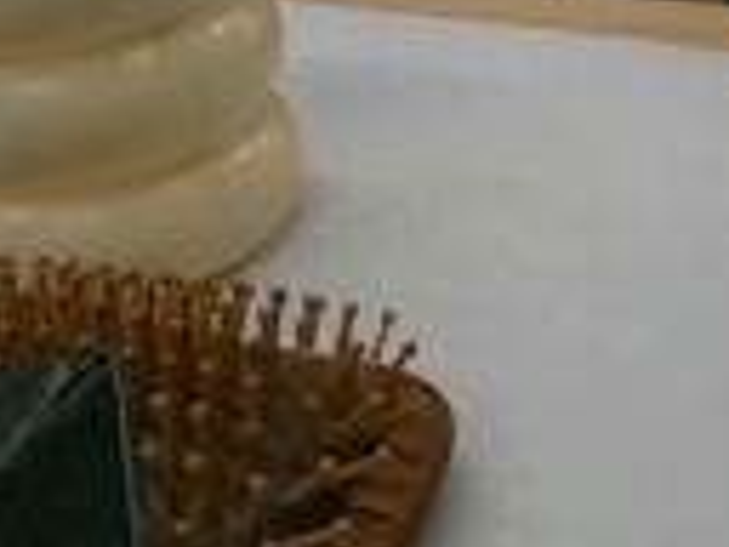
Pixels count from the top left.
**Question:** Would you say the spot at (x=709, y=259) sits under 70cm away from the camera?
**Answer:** Yes.

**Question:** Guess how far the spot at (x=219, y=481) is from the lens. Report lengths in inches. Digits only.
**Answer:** 8.4

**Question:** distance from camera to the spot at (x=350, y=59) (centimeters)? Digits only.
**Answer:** 43.4

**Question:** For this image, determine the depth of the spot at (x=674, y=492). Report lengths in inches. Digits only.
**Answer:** 9.0

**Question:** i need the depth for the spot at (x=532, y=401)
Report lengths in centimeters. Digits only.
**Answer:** 25.8

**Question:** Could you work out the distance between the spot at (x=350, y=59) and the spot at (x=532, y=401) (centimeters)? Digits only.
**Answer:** 20.7

